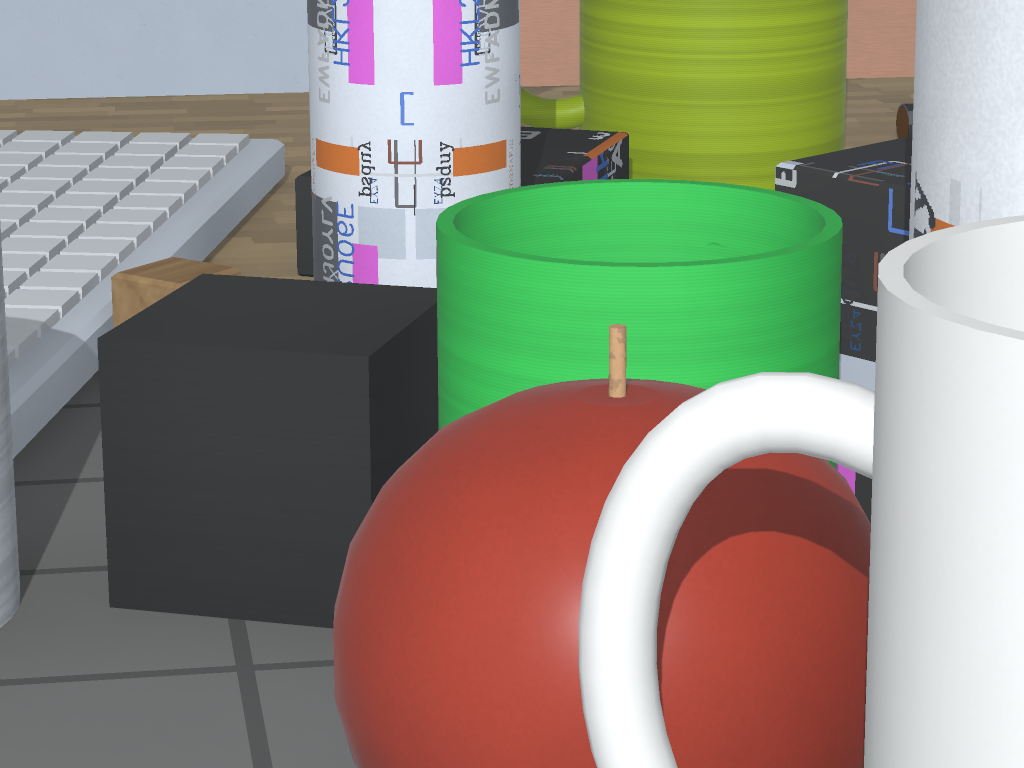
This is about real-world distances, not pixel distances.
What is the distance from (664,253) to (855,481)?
71 millimetres

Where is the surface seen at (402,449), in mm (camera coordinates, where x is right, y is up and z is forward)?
(-21, -12, 555)

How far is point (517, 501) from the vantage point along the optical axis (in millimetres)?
399

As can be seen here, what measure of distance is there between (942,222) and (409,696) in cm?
11.2

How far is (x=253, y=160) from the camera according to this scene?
90.6 cm

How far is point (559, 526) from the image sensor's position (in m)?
0.395

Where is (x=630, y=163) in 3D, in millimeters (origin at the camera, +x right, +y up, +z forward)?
(37, 68, 908)

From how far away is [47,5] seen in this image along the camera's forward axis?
4.087 meters

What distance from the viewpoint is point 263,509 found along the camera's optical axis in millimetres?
545

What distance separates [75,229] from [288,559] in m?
0.276

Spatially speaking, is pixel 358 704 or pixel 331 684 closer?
pixel 358 704

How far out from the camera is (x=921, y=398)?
1.090ft

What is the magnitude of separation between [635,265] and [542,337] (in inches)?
0.81

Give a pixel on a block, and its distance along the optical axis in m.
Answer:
(257, 439), 0.541 m

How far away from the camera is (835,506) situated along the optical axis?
16.19 inches

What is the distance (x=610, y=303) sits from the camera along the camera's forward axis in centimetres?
48.8

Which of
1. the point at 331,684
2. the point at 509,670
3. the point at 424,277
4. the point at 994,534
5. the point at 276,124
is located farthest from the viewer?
the point at 276,124

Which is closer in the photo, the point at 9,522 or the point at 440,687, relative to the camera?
the point at 440,687
